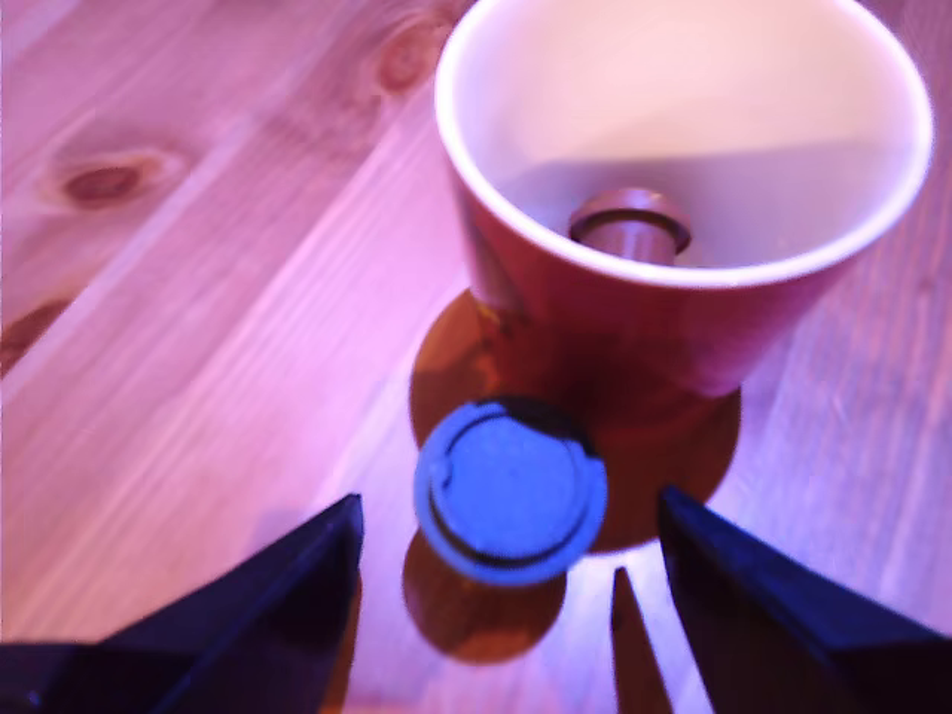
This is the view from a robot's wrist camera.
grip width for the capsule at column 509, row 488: 4 cm
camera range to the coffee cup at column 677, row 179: 17 cm
